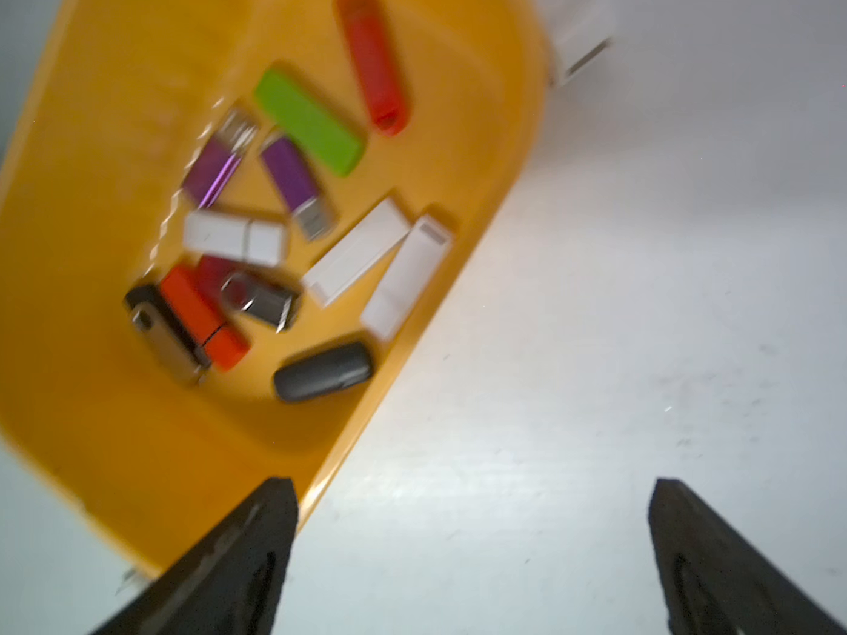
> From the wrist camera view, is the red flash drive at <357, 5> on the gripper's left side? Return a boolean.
true
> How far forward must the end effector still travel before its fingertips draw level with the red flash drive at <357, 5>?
I'd say 5.4 in.
